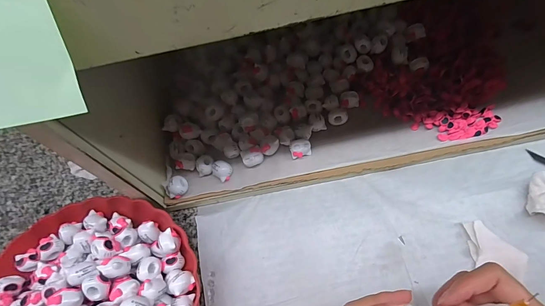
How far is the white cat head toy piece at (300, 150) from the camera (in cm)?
36.0
